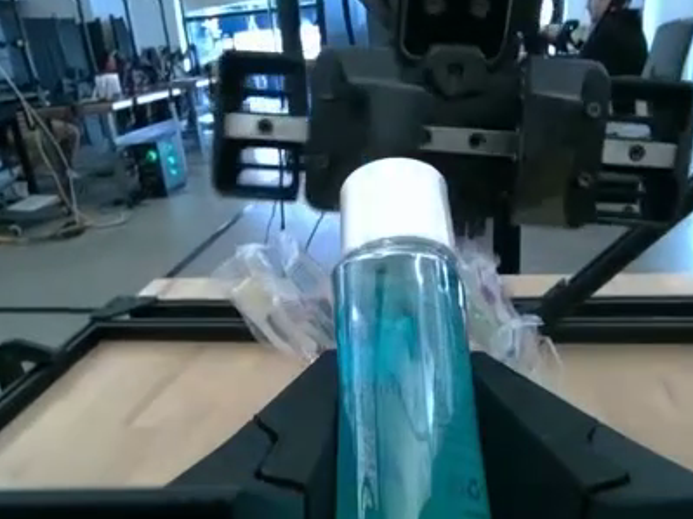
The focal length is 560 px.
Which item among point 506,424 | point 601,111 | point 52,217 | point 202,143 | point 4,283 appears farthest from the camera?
point 202,143

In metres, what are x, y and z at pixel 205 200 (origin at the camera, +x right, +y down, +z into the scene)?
(-1.158, -0.484, 4.657)

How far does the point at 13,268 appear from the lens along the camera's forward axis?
355.2cm

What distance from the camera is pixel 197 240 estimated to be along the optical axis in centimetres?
377.6

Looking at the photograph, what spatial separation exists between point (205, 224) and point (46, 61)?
1902mm

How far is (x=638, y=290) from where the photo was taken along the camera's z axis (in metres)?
0.641

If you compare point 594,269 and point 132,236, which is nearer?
point 594,269

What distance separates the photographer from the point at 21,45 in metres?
4.279

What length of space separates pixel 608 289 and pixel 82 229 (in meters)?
4.229

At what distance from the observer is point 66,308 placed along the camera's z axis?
9.501 ft

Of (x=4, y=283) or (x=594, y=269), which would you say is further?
(x=4, y=283)

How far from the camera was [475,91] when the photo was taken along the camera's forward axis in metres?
0.223

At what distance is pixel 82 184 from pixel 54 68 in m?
0.933

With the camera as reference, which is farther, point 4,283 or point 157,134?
point 157,134

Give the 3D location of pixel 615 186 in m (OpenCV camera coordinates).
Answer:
(0.107, -0.029, 0.223)

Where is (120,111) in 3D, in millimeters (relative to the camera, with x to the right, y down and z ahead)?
(-1931, -1260, 4838)

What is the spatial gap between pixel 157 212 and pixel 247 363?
4.158 metres

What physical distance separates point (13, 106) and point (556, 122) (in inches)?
194.52

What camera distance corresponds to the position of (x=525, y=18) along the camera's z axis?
0.230 meters

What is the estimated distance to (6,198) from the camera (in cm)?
455.7

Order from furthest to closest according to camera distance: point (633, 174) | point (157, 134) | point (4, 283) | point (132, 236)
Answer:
1. point (157, 134)
2. point (132, 236)
3. point (4, 283)
4. point (633, 174)

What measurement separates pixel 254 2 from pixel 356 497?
530.2 cm

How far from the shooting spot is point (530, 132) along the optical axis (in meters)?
0.200
